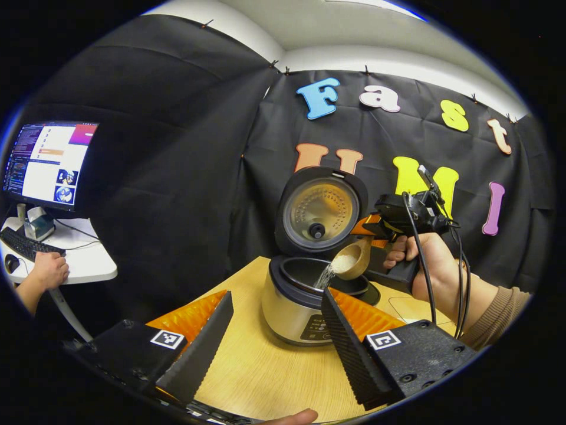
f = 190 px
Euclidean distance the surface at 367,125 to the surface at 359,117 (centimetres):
6.4
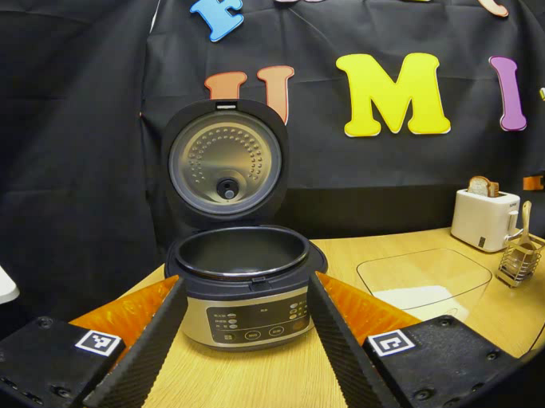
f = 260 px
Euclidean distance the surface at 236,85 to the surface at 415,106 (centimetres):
55.5
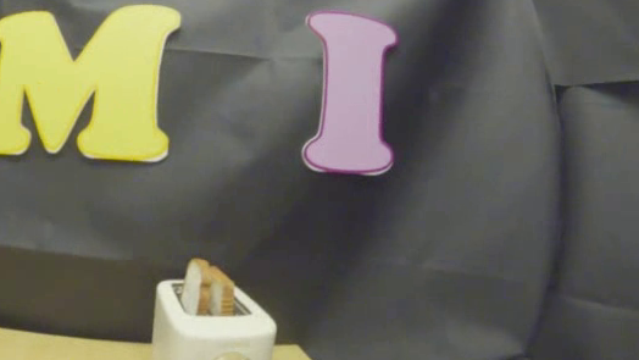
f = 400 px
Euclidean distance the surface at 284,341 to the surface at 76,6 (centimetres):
80.9
